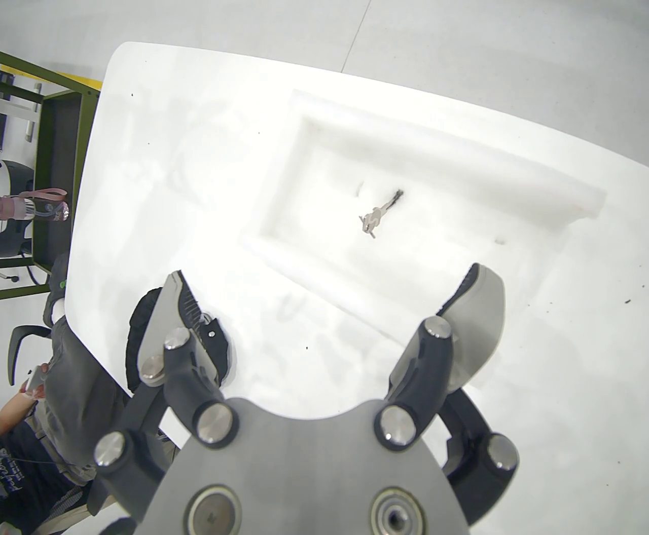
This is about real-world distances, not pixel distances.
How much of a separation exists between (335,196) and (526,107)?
794 mm

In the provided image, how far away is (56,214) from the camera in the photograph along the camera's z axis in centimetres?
79.2

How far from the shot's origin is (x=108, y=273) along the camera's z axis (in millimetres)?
425

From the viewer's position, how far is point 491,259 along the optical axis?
0.639ft

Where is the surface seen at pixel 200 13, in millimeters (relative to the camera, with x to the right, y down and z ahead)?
(-526, -1095, 1020)

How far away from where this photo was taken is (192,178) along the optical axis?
33.5 cm

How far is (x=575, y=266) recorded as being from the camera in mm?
182

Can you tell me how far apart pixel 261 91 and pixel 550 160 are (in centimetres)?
29.8

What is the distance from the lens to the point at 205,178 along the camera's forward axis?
325mm

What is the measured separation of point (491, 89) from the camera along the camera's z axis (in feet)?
2.18

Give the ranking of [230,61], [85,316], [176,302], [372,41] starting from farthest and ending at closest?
[372,41] → [85,316] → [230,61] → [176,302]

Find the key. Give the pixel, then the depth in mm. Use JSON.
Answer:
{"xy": [377, 213], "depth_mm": 227}

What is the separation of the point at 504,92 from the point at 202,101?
818 millimetres

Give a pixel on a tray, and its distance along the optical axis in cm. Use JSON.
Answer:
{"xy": [456, 147], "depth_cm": 19.5}

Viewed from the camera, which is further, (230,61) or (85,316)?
(85,316)

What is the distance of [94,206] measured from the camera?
17.02 inches

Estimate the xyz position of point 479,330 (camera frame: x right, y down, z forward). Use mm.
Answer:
(57, 27, 82)

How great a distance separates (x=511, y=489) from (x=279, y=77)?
1.639ft
